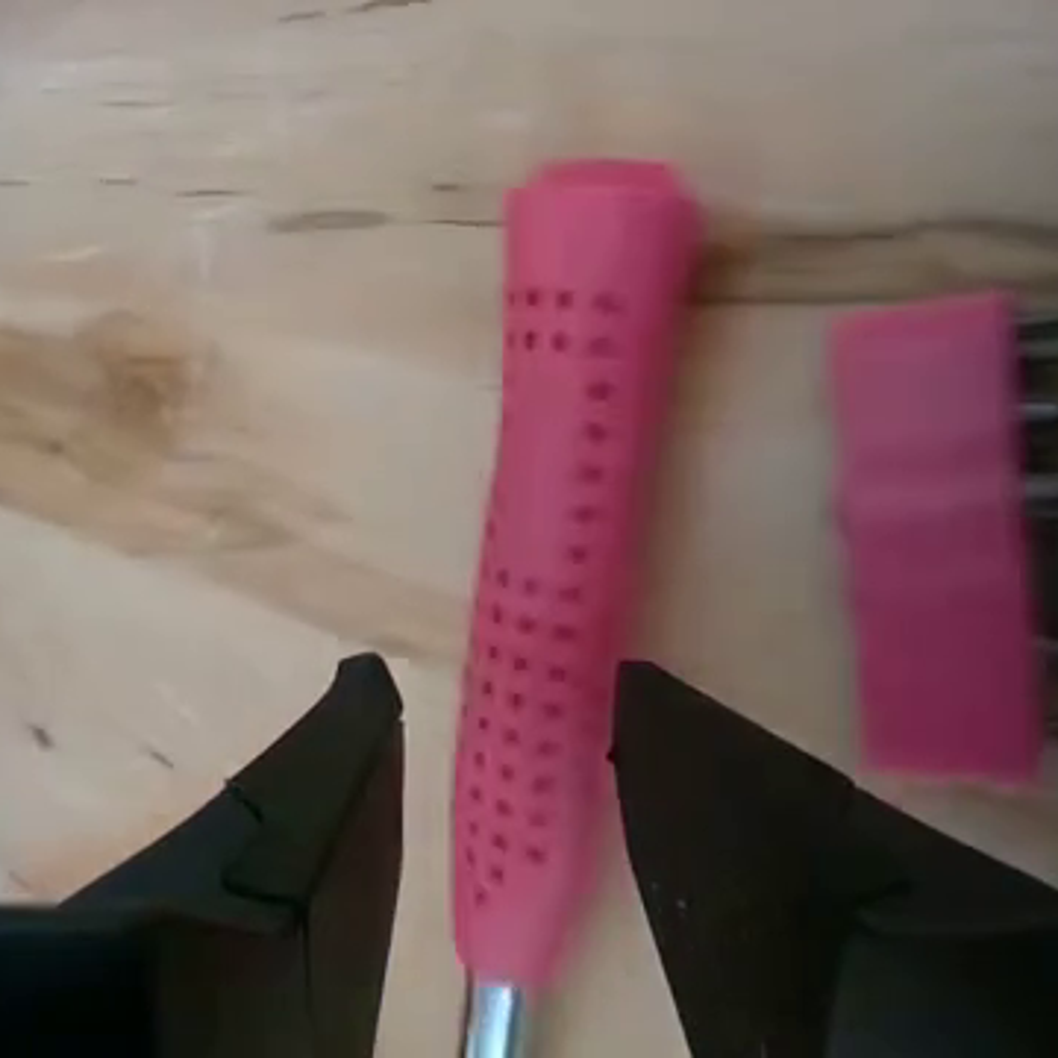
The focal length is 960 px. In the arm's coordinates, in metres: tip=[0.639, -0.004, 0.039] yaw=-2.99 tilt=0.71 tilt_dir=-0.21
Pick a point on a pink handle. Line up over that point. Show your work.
Pink handle: at (556, 559)
Spot straight below the gripper: (579, 683)
Error right in the image ≈ -0.003 m
Error up in the image ≈ 0.015 m
Image right, in the arm's axes = (cos(yaw), sin(yaw)) = (cos(-2.99), sin(-2.99)) = (-0.989, -0.151)
Image up, in the arm's axes = (-sin(yaw), cos(yaw)) = (0.151, -0.989)
Move = error right × image right + error up × image up = -0.003 × (-0.989, -0.151) + 0.015 × (0.151, -0.989) = (0.005, -0.014) m
Target = tip + move = (0.639, -0.004) + (0.005, -0.014) = (0.644, -0.018) m
Length of the move = √(0.005² + (-0.014)²) = 0.015 m
Lined up before the move (within 0.02 m)? 0.015 < 0.02, so yes
